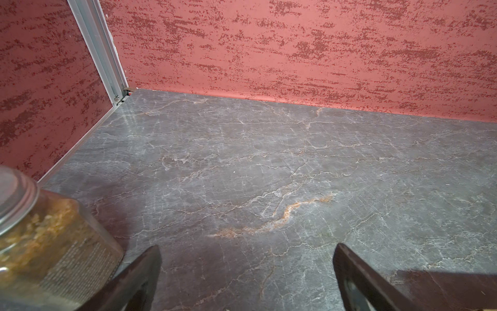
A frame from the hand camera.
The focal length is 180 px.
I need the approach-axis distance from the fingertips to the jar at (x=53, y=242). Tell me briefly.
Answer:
Estimated 1.2 cm.
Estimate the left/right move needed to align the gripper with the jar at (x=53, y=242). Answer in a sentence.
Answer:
It's 11.5 cm to the left.
